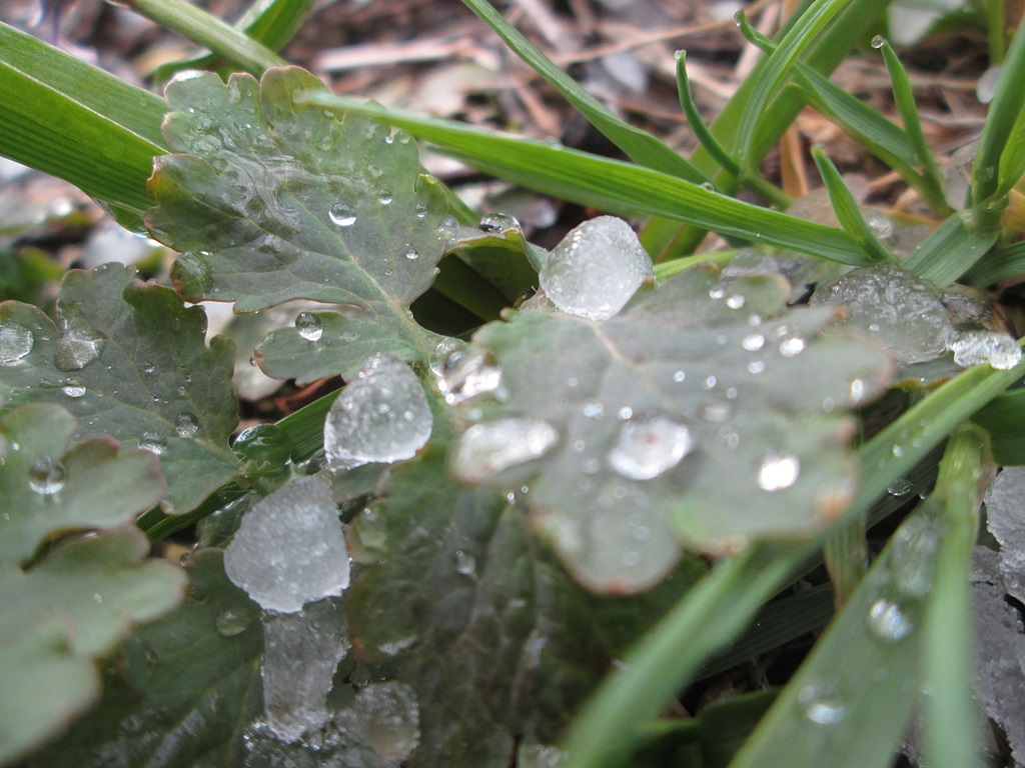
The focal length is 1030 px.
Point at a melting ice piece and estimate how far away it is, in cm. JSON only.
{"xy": [301, 667], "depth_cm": 5.8}
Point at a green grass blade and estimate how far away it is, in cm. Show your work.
Position in the image: (615, 184)
Endpoints: (311, 98), (865, 254)
Apparent span = sqrt((865 - 311)**2 + (254 - 98)**2) = 576 px
True span ~ 3.6 cm
Depth = focal length * true span / apparent span = 1030 * 3.6 / 576 = 6.4 cm
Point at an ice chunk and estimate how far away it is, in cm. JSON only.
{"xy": [892, 310], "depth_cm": 6.4}
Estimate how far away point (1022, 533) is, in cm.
6.0
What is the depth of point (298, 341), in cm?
6.2
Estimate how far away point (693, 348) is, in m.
0.05
